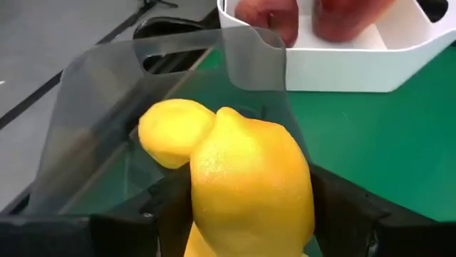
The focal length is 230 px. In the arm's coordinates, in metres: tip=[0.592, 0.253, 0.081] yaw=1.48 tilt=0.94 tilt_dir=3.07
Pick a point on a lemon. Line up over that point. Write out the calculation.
Lemon: at (249, 186)
Where the gripper would land: (251, 171)
Error right in the picture ≈ -0.004 m
Error up in the picture ≈ -0.016 m
Picture right, in the arm's axes = (cos(yaw), sin(yaw)) = (cos(1.48), sin(1.48)) = (0.091, 0.996)
Picture up, in the arm's axes = (-sin(yaw), cos(yaw)) = (-0.996, 0.091)
Move = error right × picture right + error up × picture up = -0.004 × (0.091, 0.996) + (-0.016) × (-0.996, 0.091) = (0.016, -0.005) m
Target = tip + move = (0.592, 0.253) + (0.016, -0.005) = (0.608, 0.248) m
Distance to move = √(0.016² + (-0.005)²) = 0.017 m
Lined up before moving (within 0.02 m)? 0.017 < 0.02, so yes
